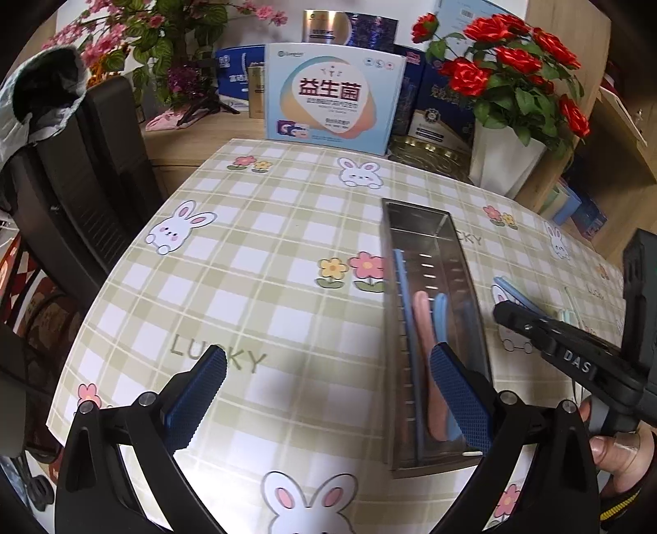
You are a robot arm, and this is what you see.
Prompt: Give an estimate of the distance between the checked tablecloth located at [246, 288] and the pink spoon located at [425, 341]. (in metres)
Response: 0.184 m.

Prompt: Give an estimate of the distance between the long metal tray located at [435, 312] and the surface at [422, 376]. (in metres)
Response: 0.067 m.

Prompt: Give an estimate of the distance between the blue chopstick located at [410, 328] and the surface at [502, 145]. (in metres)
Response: 0.405 m.

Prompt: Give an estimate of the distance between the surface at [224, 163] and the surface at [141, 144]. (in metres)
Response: 0.271 m.

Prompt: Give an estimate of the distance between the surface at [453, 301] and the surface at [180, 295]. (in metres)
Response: 0.295 m.

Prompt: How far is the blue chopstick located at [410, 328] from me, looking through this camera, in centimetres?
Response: 23.3 cm.

